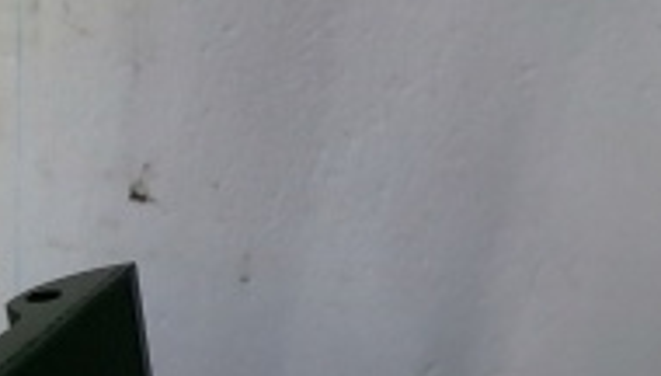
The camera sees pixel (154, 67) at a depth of 25.1 centimeters.
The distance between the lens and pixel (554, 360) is 24.0 centimeters.
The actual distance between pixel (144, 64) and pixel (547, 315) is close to 15.1 centimeters.
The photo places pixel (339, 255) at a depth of 24.8 centimeters.
